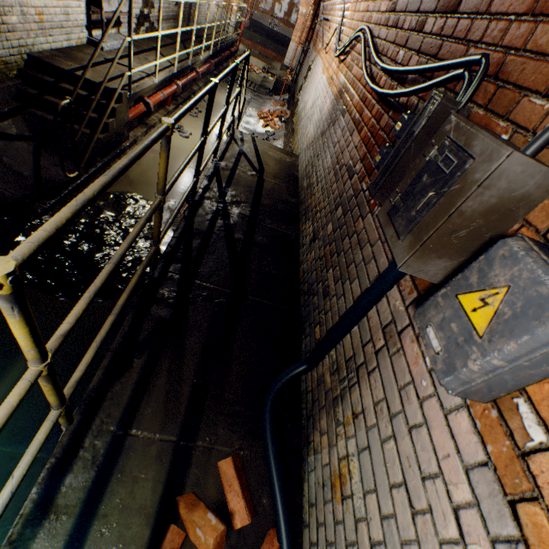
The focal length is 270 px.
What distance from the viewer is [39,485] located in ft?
4.30

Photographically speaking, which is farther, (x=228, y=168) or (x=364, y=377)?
(x=228, y=168)

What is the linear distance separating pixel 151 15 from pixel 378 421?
10.6 m

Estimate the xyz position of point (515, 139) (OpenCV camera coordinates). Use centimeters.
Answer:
(83, -46, 94)

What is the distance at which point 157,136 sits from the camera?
4.73 ft

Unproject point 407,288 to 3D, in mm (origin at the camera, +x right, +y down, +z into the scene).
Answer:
(632, 67, 1300)

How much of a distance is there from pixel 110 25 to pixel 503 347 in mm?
5370

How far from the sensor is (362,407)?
1376 mm

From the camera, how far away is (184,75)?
8125mm

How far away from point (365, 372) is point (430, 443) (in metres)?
0.48

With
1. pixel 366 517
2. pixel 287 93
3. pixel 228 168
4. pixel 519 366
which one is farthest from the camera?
pixel 287 93

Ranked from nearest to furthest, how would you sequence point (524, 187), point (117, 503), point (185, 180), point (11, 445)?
point (524, 187) < point (117, 503) < point (11, 445) < point (185, 180)

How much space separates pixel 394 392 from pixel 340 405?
452 mm

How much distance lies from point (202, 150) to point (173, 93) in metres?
5.62

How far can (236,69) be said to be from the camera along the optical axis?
134 inches

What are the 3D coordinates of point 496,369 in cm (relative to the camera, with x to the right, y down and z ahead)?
(55, 24, 69)

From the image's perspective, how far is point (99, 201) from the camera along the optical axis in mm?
3979

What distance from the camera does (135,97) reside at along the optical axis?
5.29 meters

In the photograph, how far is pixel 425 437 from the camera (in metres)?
0.99

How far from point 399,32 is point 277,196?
7.46 ft

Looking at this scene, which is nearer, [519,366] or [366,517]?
[519,366]

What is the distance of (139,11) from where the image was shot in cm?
686

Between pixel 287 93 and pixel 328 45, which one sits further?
pixel 287 93
